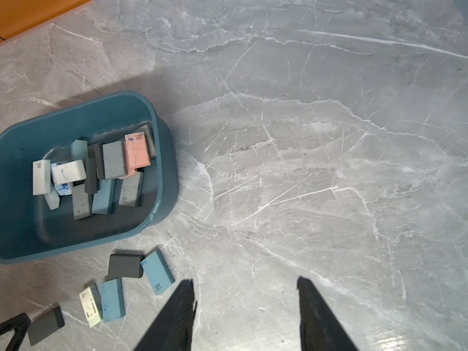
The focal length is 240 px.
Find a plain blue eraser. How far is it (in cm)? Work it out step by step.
Location: (157, 270)
Edges: (149, 255), (165, 289)
Apparent span = sqrt((165 - 149)**2 + (289 - 255)**2) = 38 px
True span ~ 4.5 cm
Distance from the camera = focal length * true span / apparent span = 240 * 4.5 / 38 = 28.4 cm
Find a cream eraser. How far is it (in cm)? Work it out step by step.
Location: (39, 165)
Edges: (41, 160), (41, 194)
Apparent span = 194 - 160 = 34 px
True span ~ 4.4 cm
Distance from the camera = focal length * true span / apparent span = 240 * 4.4 / 34 = 31.1 cm
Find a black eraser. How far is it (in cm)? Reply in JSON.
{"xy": [123, 264], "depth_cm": 31.2}
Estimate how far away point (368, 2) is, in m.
0.33
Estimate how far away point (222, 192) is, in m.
0.32
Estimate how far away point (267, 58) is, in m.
0.34
